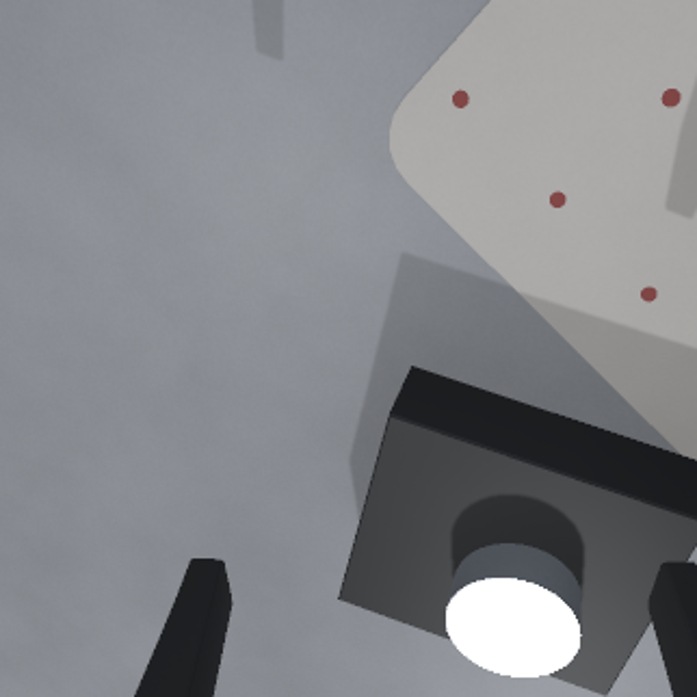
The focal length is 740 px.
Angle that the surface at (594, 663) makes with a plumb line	90°
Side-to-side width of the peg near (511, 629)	0.027 m
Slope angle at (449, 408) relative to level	90°
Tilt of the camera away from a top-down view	33°
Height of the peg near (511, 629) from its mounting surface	0.010 m
